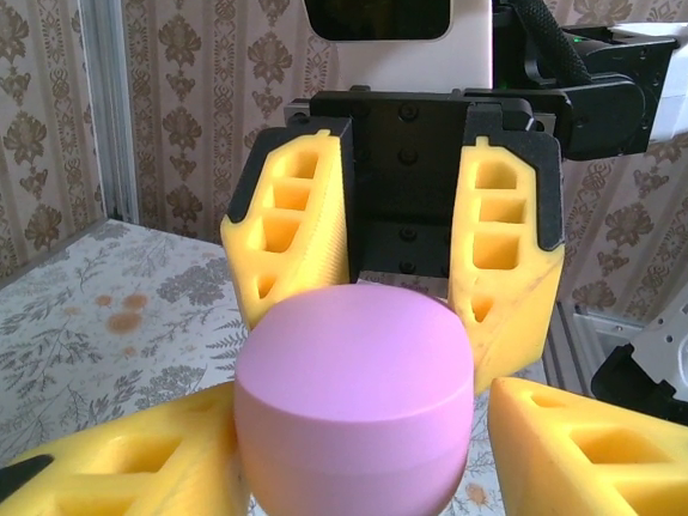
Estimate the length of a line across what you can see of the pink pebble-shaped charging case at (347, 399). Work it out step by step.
Real size ≈ 3.6 cm
Edges: (235, 399), (473, 399)
Size in pixels = 473 − 235 = 238 px
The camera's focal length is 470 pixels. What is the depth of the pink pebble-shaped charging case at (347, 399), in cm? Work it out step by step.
Distance = focal length × real size / size in pixels = 470 × 3.6 / 238 = 7.1 cm
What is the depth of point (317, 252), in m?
0.118
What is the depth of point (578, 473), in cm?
5.8
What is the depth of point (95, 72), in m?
0.703
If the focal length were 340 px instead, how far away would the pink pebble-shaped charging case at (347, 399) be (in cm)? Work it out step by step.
Distance = focal length × real size / size in pixels = 340 × 3.6 / 238 = 5.1 cm
